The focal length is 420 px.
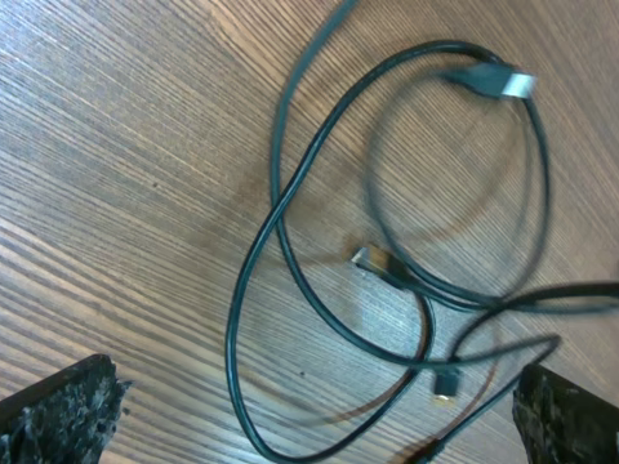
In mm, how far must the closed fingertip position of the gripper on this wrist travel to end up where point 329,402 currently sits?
203

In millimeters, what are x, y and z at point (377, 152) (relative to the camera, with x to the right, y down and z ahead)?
(40, -47, 248)

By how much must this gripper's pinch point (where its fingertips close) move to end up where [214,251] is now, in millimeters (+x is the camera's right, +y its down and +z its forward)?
(-52, -23, 128)

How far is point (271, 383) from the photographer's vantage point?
25.8 cm

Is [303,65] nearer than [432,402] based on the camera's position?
Yes

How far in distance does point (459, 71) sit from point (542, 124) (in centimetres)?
8.8

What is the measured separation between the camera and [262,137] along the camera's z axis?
0.22 meters

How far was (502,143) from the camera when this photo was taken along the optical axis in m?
0.29

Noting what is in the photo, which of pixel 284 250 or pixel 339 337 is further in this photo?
pixel 339 337

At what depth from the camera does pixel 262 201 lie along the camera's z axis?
227mm

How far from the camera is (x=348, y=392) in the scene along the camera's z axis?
286 millimetres

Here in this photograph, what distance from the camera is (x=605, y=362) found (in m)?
0.42

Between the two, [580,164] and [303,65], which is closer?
[303,65]

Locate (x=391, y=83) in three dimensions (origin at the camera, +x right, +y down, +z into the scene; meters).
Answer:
(0.048, -0.086, 0.240)

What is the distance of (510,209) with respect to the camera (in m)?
0.31

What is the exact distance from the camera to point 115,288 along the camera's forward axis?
20.7cm

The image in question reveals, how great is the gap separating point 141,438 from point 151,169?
149 mm

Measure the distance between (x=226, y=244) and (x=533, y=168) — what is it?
23.2cm

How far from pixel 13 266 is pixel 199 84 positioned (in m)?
0.12

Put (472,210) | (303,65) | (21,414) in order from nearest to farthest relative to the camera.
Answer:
(21,414) < (303,65) < (472,210)

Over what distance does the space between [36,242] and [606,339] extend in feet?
1.60

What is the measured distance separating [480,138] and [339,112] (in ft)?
0.36

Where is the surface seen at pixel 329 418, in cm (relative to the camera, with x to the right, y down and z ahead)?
(1.4, 12.7, 28.4)

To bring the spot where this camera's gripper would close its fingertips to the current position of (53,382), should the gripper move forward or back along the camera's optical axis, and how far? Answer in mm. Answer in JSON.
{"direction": "back", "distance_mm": 18}

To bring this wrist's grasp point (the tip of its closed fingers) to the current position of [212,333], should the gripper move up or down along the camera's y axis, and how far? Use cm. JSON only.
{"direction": "down", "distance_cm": 2.2}

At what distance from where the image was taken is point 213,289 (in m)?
0.23

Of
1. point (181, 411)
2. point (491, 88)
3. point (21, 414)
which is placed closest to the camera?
point (21, 414)
